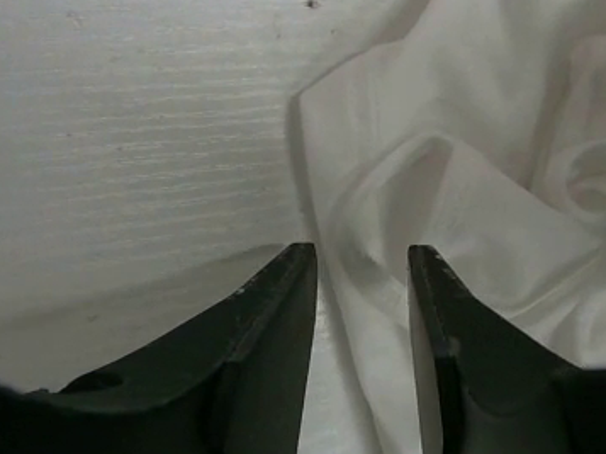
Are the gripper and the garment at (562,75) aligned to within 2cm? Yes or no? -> no
